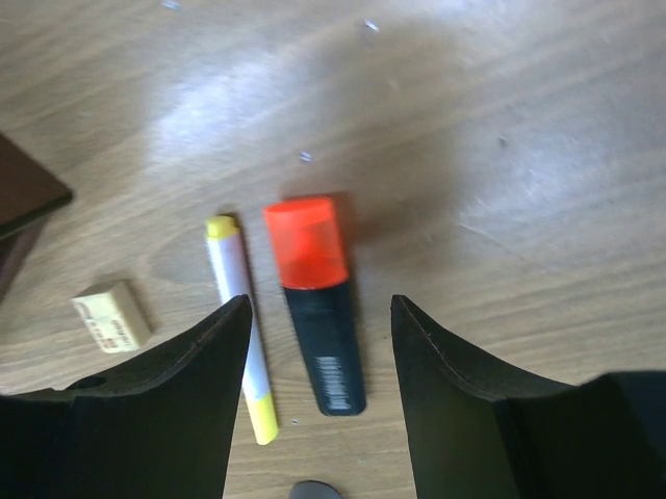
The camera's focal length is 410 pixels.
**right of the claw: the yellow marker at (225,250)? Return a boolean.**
False

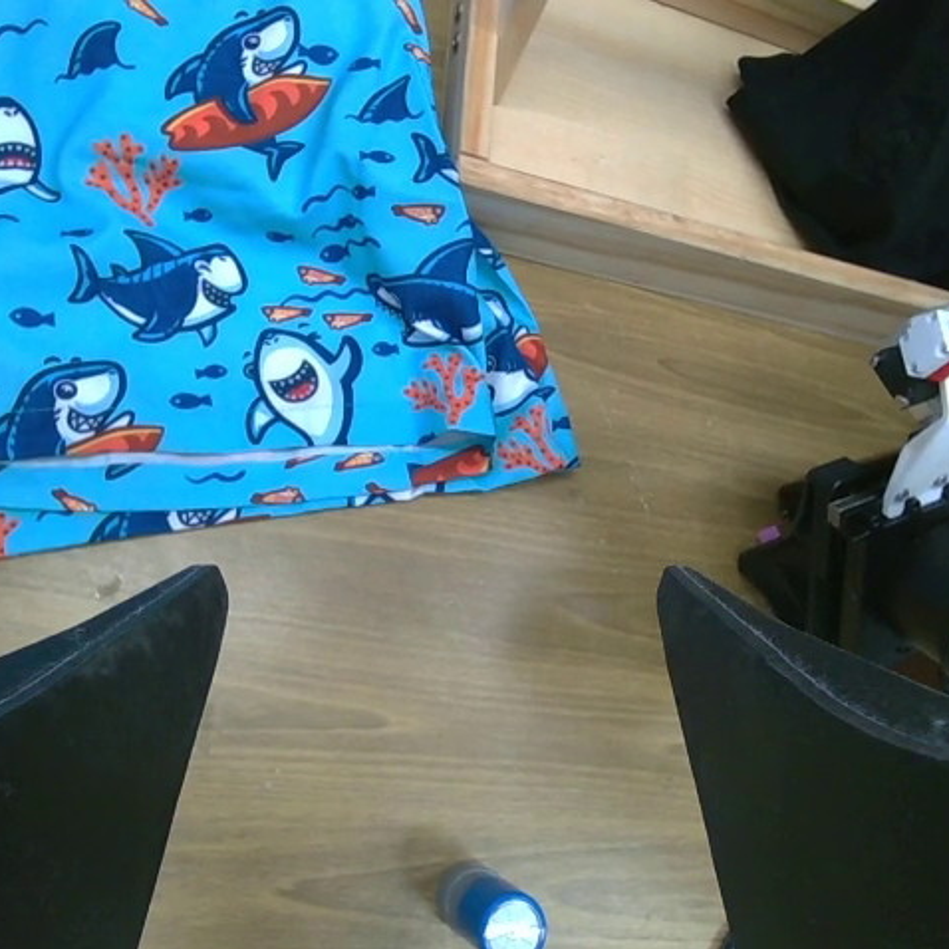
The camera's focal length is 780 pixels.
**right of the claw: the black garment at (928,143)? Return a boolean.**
True

